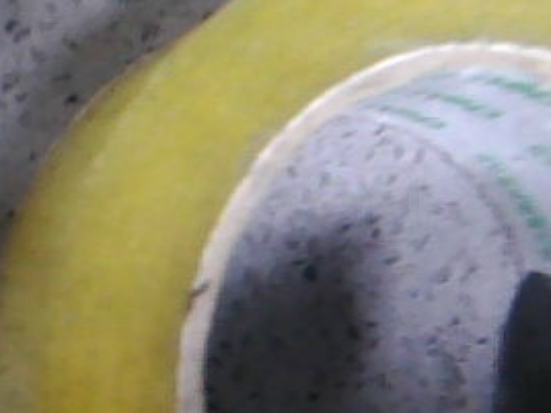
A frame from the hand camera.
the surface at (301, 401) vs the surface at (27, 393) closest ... surface at (27, 393)
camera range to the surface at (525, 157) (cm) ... 15.2
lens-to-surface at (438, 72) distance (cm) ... 12.0
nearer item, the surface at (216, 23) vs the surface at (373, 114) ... surface at (216, 23)
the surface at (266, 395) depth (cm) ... 15.8
